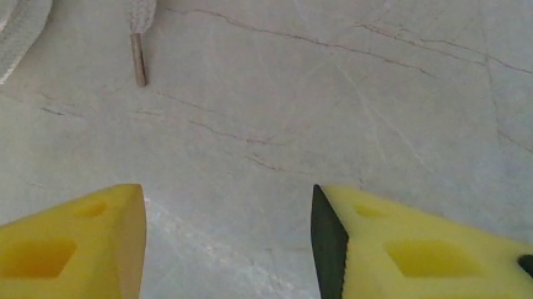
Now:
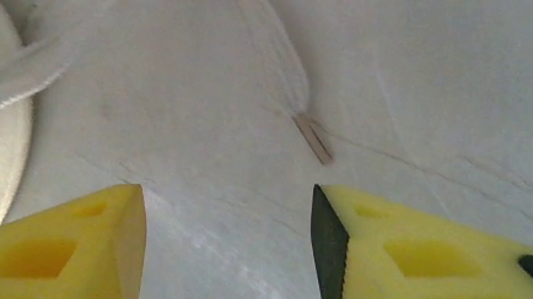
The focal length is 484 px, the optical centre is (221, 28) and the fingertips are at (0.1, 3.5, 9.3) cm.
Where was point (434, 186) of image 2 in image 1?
[338, 60]
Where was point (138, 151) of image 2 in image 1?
[55, 76]
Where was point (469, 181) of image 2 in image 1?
[370, 48]
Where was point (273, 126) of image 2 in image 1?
[181, 27]
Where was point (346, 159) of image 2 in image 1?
[253, 48]
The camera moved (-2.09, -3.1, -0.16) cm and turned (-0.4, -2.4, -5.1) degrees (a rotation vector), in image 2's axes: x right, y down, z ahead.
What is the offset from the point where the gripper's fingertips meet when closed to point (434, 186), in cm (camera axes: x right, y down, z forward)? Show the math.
Same point in image 1: (338, 60)
Lens distortion: small
With the camera's turn undone = (338, 60) rotated by (0.4, 2.4, 5.1) degrees = (356, 68)
Disparity in y = 68 - 186 = -118 px
Pixels from centre = 68 - 28 = 40 px
Depth = (focal length * move down - pixels from centre * move ahead) / disparity = (484 * (-3.1) - 40 * (-0.16)) / (-118) = (-1500.4 - (-6.4)) / (-118) = -1494 / (-118) = 12.7 cm
Right of the camera = (x - centre x) * depth / focal length = (434 - 221) * 12.7 / 484 = 5.6 cm
Down from the camera = (y - centre y) * depth / focal length = (186 - 28) * 12.7 / 484 = 4.1 cm
From the fingertips = (right, down, depth) - fingertips = (5.6, 4.1, 12.7) - (0.1, 3.5, 9.3) = (5.5, 0.6, 3.4) cm
Between the fingers? no
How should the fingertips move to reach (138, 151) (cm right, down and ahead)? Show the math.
Same point in image 1: (55, 76)
Lens distortion: small
With the camera's turn undone = (55, 76) rotated by (0.4, 2.4, 5.1) degrees = (74, 58)
Disparity in y = 58 - 151 = -93 px
Pixels from centre = 58 - 28 = 30 px
Depth = (focal length * move down - pixels from centre * move ahead) / disparity = (484 * (-3.1) - 30 * (-0.16)) / (-93) = (-1500.4 - (-4.8)) / (-93) = -1495.6 / (-93) = 16.1 cm
Right of the camera = (x - centre x) * depth / focal length = (138 - 221) * 16.1 / 484 = -2.8 cm
Down from the camera = (y - centre y) * depth / focal length = (151 - 28) * 16.1 / 484 = 4.1 cm
From the fingertips = (right, down, depth) - fingertips = (-2.8, 4.1, 16.1) - (0.1, 3.5, 9.3) = (-2.9, 0.6, 6.8) cm
Between the fingers? no
